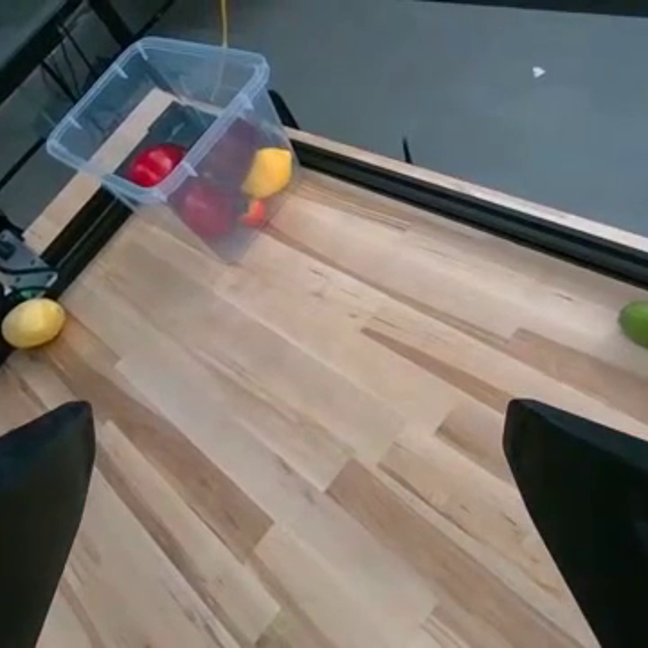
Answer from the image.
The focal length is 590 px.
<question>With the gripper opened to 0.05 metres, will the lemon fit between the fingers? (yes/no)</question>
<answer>No.</answer>
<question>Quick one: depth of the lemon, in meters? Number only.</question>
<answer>0.711</answer>
